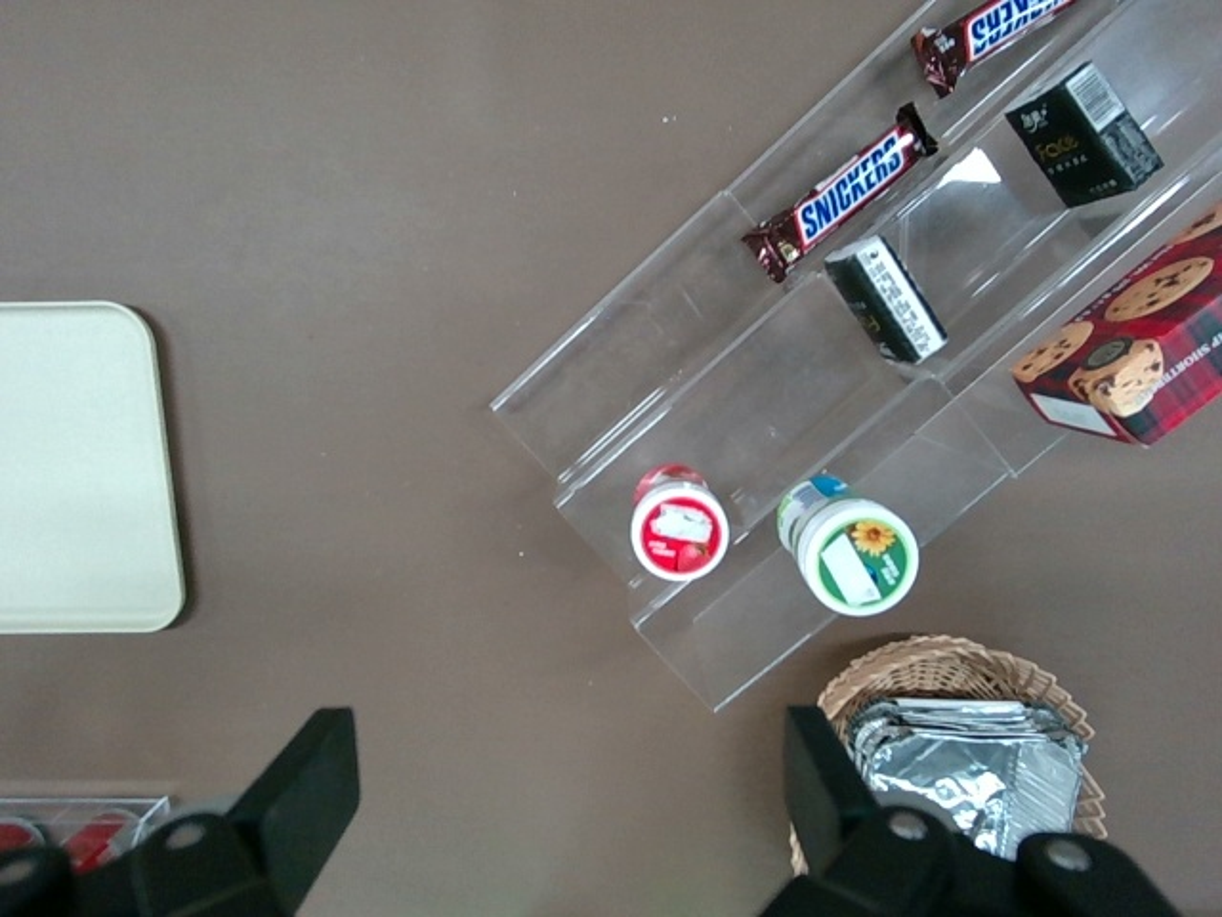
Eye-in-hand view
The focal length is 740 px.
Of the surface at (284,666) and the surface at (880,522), the surface at (880,522) is higher.
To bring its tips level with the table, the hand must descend 0.428 metres.
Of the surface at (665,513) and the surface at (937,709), the surface at (665,513) is higher.
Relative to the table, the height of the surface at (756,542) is 0.117 metres.
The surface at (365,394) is 0.000 metres above the table.
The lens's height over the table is 0.572 metres.
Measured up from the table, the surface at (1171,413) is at 0.235 metres.
